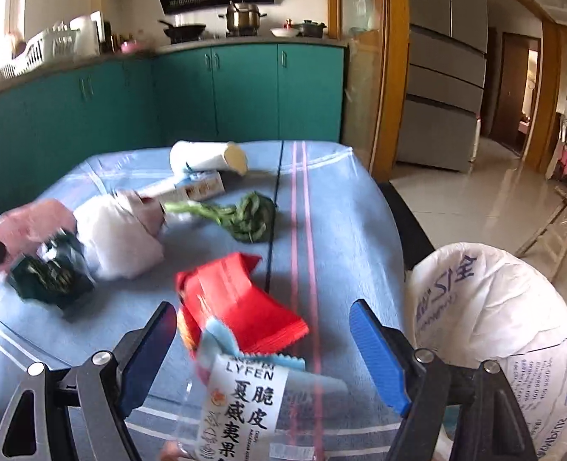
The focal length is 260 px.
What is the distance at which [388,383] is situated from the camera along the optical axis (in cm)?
7.0

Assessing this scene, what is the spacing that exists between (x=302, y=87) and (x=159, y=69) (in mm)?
951

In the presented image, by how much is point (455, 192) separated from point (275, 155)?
60.53 inches

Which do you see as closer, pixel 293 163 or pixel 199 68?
pixel 293 163

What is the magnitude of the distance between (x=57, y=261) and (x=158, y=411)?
135mm

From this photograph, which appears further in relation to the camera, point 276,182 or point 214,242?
point 276,182

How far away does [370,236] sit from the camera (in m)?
0.22

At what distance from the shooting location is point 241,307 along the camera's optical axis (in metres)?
0.14

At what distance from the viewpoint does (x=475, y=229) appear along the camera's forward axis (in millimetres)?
1116

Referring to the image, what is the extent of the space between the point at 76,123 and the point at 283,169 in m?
1.01

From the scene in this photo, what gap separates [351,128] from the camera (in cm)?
149.4

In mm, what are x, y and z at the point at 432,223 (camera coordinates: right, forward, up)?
(730, 1136, 35)

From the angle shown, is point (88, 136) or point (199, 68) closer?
point (88, 136)

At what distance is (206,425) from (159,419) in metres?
0.06

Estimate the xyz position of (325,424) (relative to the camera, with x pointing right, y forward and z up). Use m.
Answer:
(0.025, 0.113, -0.105)

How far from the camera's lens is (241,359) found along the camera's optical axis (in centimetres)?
9.8

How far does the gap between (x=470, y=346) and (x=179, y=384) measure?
14.91 inches

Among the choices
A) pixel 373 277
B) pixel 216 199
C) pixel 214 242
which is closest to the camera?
pixel 373 277

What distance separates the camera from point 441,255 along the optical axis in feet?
0.78

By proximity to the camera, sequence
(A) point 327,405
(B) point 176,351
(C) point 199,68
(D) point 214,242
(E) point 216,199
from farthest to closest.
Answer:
1. (C) point 199,68
2. (E) point 216,199
3. (D) point 214,242
4. (B) point 176,351
5. (A) point 327,405

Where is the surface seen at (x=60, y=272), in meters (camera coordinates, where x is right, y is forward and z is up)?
(-0.168, 0.143, -0.032)

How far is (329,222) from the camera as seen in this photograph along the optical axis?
0.823 ft

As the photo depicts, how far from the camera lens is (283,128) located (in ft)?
5.50
